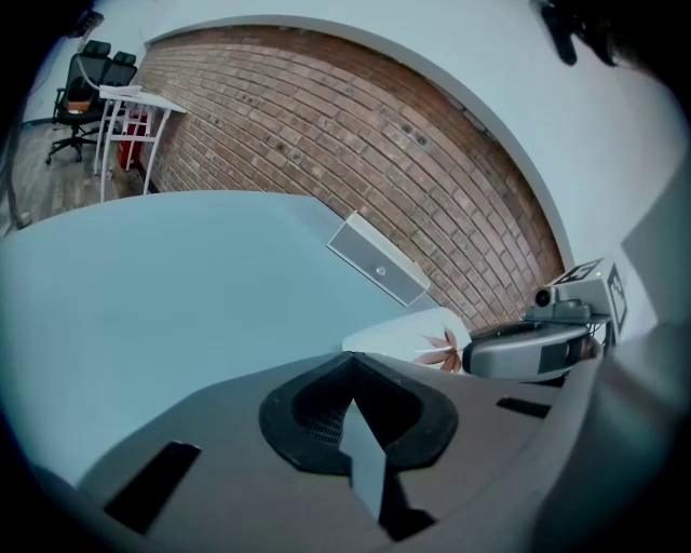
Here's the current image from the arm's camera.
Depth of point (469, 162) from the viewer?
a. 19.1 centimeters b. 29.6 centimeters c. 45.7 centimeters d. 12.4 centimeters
c
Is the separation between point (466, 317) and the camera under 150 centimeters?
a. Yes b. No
a
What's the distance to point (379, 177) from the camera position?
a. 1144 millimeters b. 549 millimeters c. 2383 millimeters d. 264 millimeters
b
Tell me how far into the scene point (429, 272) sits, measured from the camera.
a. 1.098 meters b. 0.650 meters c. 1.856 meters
b
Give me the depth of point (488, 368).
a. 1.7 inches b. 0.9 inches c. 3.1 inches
c
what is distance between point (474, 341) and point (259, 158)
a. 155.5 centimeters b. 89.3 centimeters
b
